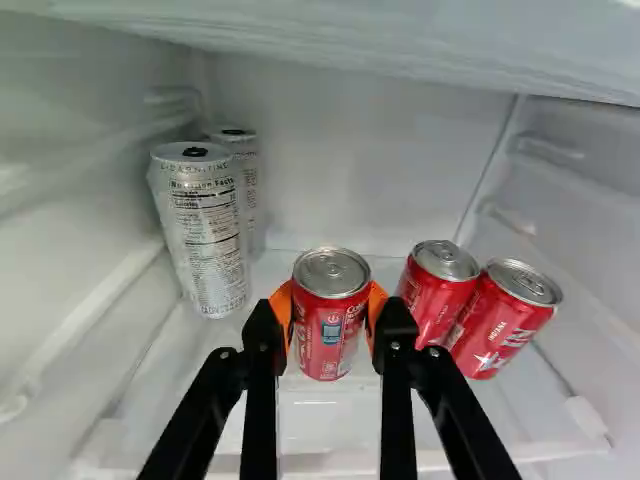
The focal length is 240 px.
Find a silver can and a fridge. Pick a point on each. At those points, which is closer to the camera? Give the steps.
Silver can: at (192, 177), depth ≈ 16.4 cm
Fridge: at (476, 125), depth ≈ 28.8 cm
Compare the depths: 16.4 < 28.8
Closer to the camera: silver can
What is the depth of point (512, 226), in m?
0.296
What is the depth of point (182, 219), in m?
0.178
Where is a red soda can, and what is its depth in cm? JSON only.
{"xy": [441, 272], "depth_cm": 18.0}
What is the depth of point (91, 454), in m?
0.143
